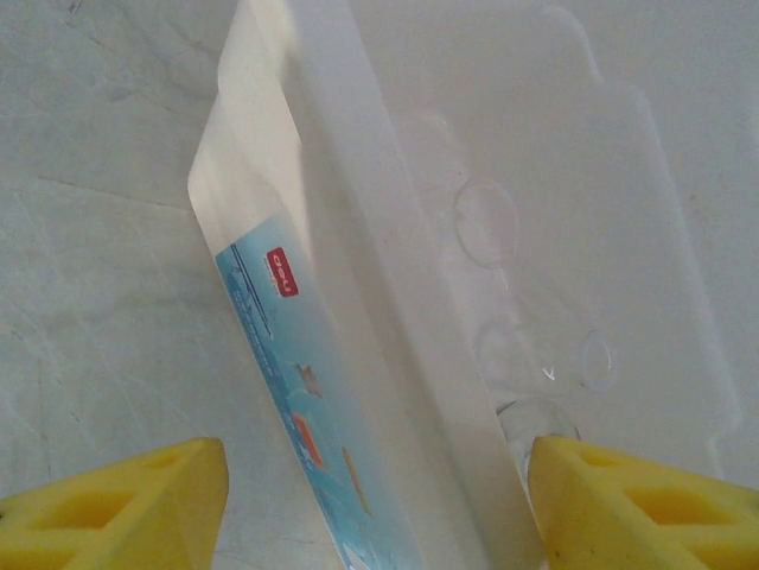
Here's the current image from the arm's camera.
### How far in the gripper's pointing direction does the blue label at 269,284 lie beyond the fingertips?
62 mm.

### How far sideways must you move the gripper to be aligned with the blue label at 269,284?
Left 33 mm.

